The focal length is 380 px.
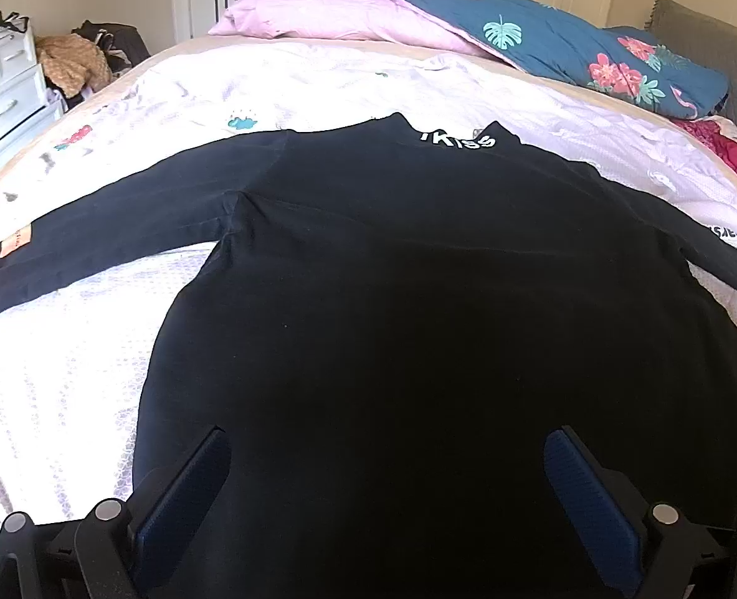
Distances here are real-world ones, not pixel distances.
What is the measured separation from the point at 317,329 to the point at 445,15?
115.8cm

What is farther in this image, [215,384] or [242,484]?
[215,384]

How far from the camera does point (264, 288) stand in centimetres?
21.0

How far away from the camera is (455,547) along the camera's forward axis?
12.9 centimetres

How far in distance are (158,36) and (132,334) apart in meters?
3.366

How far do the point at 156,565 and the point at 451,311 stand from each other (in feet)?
0.613

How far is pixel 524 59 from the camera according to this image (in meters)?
0.874

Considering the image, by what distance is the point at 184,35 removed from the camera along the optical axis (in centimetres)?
245.9

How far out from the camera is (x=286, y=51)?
590 millimetres

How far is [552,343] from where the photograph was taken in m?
0.201

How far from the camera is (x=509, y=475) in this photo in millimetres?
149

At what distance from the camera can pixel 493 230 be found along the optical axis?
0.912ft

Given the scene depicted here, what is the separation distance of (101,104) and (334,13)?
0.767 meters

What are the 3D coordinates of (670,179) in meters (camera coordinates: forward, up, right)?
(0.464, 0.211, 0.491)

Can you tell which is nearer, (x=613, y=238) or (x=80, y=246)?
(x=80, y=246)

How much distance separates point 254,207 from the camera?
0.854ft

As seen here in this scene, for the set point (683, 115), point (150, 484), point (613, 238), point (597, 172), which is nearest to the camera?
point (150, 484)

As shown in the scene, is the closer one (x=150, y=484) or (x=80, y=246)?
(x=150, y=484)

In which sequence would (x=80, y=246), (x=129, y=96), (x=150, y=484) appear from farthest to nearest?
(x=129, y=96) > (x=80, y=246) > (x=150, y=484)

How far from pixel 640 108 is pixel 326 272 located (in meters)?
1.292

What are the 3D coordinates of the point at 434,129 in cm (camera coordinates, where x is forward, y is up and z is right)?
(43.0, 20.7, 7.8)

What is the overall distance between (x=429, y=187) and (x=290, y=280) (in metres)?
0.162

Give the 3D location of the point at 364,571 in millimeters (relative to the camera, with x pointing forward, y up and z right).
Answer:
(122, -105, -3)
